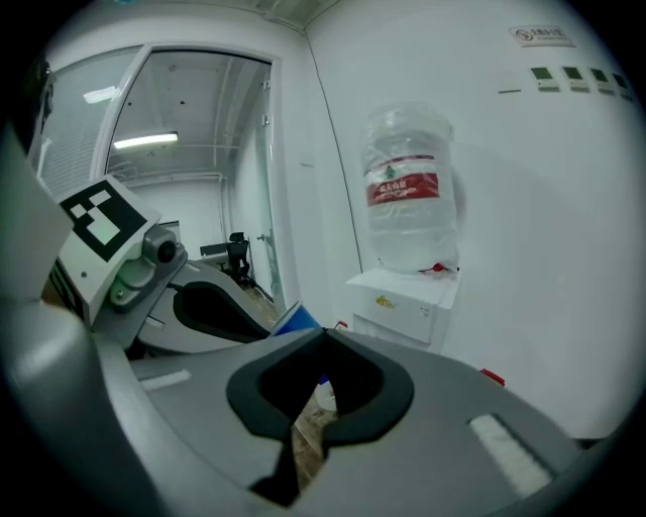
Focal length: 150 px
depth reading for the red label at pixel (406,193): 303 mm.
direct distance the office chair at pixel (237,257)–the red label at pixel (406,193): 3124 mm.
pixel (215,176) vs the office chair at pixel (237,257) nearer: The office chair at pixel (237,257).
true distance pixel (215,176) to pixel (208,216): 1073 mm.
